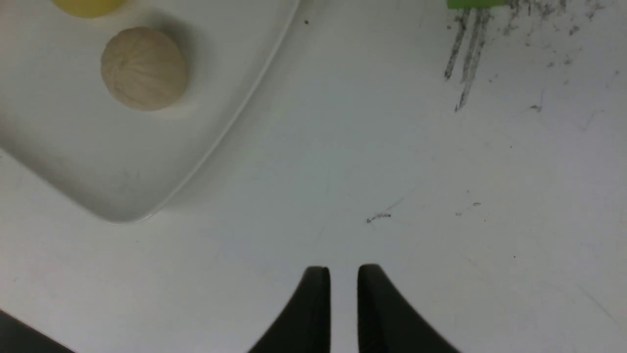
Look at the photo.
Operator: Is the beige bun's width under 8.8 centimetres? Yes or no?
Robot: yes
